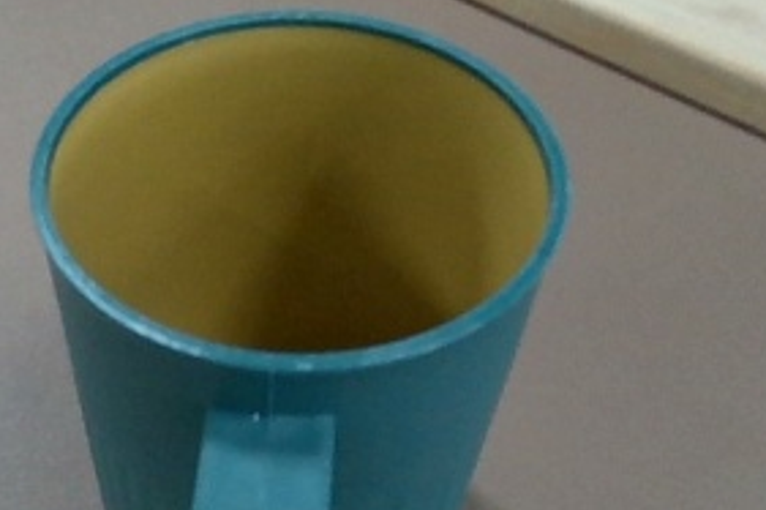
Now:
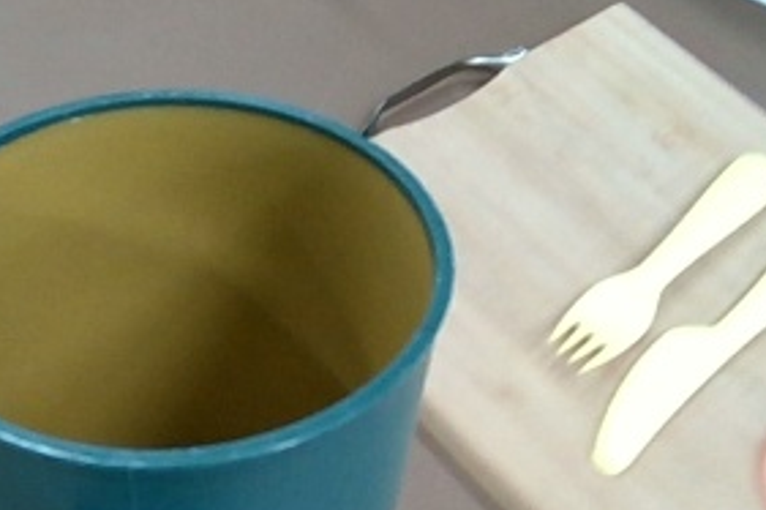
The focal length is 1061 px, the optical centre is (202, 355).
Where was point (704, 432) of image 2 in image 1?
out of view
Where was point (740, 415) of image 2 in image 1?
out of view
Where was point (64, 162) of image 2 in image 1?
moved
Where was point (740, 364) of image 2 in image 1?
out of view
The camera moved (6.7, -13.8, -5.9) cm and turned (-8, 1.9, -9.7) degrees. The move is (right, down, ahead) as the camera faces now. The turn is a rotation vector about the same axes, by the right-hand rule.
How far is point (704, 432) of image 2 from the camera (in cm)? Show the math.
Same point in image 1: out of view, so can't triangulate
Depth ≈ 38.0 cm
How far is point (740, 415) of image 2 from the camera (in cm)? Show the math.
Same point in image 1: out of view, so can't triangulate
Depth ≈ 38.5 cm
